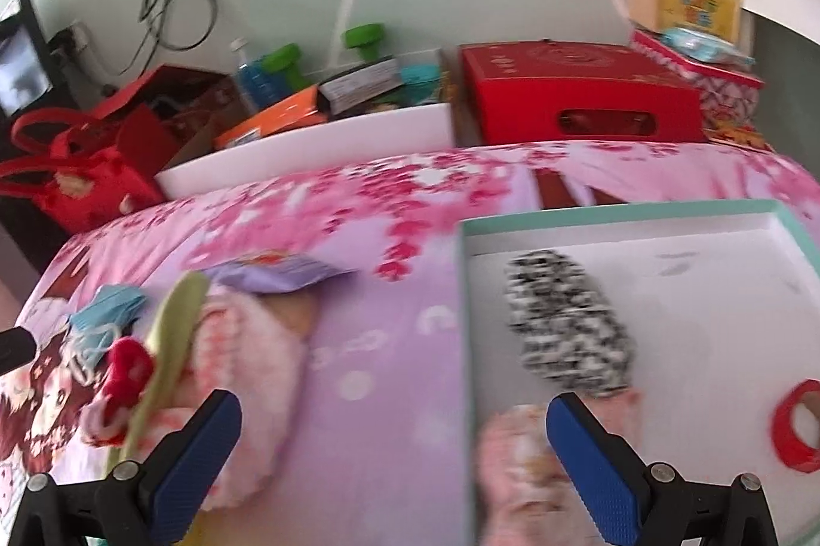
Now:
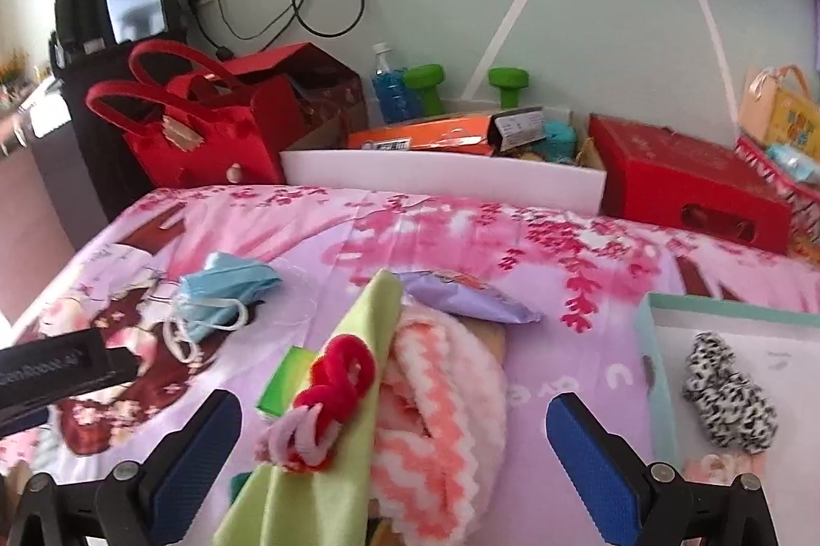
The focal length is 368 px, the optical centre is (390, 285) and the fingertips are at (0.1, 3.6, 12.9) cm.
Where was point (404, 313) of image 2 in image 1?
[206, 303]
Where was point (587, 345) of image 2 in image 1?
[401, 292]
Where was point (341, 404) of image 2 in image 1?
[125, 394]
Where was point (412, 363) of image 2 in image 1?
[198, 348]
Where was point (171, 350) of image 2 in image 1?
[77, 378]
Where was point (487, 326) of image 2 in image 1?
[286, 297]
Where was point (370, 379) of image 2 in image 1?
[150, 371]
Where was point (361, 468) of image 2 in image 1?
[132, 439]
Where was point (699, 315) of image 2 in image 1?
[547, 231]
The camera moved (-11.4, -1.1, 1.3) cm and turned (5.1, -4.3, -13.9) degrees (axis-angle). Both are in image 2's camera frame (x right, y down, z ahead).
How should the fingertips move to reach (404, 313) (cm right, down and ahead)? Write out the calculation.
In image 1: (206, 303)
Lens distortion: too large to triangulate
Depth ≈ 21.3 cm
Right of the camera = (x - centre x) × depth / focal length = (404 - 390) × 21.3 / 368 = 0.8 cm
Down from the camera = (y - centre y) × depth / focal length = (313 - 285) × 21.3 / 368 = 1.6 cm
From the fingertips = (right, down, depth) - fingertips = (0.8, 1.6, 21.3) - (0.1, 3.6, 12.9) = (0.7, -2.0, 8.4) cm
Would closing now pinch that exact spot? no
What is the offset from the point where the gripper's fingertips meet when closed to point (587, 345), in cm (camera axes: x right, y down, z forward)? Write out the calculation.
In image 1: (401, 292)
Lens distortion: too large to triangulate
Depth ≈ 22.4 cm
Right of the camera ≈ 13.5 cm
Down from the camera ≈ 4.1 cm
From the fingertips = (right, down, depth) - fingertips = (13.5, 4.1, 22.4) - (0.1, 3.6, 12.9) = (13.4, 0.5, 9.5) cm
Would closing now pinch that exact spot? no
